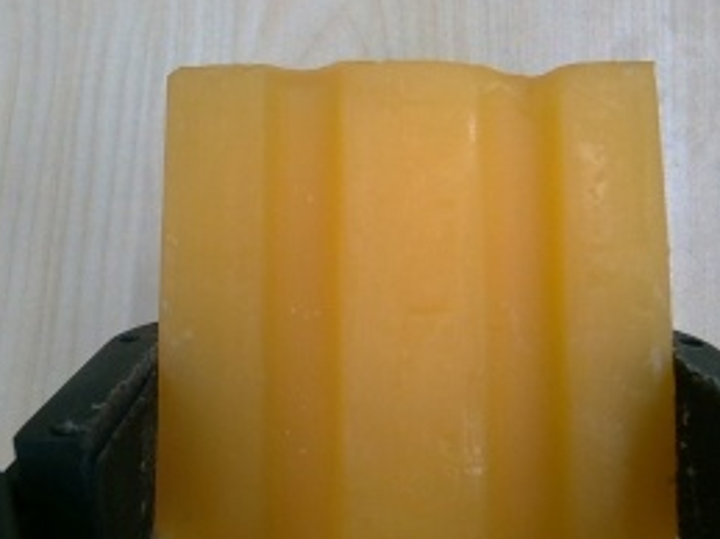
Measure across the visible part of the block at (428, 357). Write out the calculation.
True size ≈ 6.5 cm
Edges: (159, 357), (671, 357)
Size in the image = 671 - 159 = 512 px
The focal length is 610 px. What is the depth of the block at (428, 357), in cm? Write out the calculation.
Distance = focal length × true size / size in the image = 610 × 6.5 / 512 = 7.7 cm
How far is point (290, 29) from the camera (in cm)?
18.0
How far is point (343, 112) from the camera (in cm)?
7.7
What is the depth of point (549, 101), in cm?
7.8
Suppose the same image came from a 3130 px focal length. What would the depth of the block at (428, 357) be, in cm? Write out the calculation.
Distance = focal length × true size / size in the image = 3130 × 6.5 / 512 = 39.7 cm
